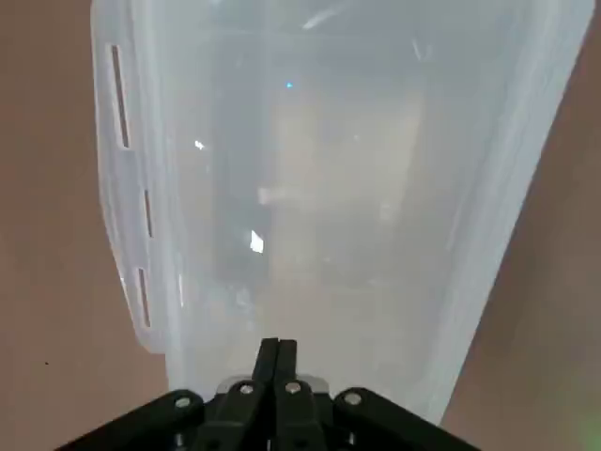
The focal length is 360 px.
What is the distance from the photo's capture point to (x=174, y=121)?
0.836 ft

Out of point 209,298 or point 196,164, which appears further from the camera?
point 209,298

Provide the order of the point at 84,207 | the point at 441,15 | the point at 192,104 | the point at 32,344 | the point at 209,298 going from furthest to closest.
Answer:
the point at 32,344 → the point at 209,298 → the point at 84,207 → the point at 192,104 → the point at 441,15

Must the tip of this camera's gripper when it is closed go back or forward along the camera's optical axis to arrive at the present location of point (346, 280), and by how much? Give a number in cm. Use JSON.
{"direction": "forward", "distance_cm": 14.7}

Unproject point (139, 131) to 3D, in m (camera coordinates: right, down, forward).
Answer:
(-0.115, -0.068, 0.257)

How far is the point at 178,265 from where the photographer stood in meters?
0.30

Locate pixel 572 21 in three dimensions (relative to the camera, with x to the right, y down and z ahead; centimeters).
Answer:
(16.5, -12.6, 22.2)

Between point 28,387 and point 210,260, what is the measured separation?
25.0cm

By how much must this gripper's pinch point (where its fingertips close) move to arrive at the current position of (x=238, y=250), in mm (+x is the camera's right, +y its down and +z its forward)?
(-43, -36, 139)

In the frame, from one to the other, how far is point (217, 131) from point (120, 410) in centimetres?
31.5

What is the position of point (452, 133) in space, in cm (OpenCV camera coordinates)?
(10.3, -6.4, 24.9)

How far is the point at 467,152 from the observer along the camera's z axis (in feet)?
0.84

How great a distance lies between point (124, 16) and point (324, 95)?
13.4cm

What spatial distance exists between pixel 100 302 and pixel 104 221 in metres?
0.08

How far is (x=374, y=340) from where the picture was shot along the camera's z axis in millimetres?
327

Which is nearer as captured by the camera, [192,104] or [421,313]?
[192,104]

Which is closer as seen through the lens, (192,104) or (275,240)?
(192,104)

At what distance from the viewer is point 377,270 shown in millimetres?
297

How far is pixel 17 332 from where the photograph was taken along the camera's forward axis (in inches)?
13.16

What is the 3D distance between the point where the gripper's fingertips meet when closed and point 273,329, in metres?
0.18

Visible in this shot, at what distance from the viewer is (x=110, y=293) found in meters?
0.32

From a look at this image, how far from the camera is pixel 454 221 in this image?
10.94 inches

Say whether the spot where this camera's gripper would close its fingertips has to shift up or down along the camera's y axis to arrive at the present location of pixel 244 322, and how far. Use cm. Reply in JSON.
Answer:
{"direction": "down", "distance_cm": 3.1}

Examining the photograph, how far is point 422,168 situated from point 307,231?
0.316 ft

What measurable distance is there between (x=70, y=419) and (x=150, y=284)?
0.682 feet

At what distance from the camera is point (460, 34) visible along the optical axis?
0.23 metres

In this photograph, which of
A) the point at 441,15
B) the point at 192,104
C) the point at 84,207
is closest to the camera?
the point at 441,15
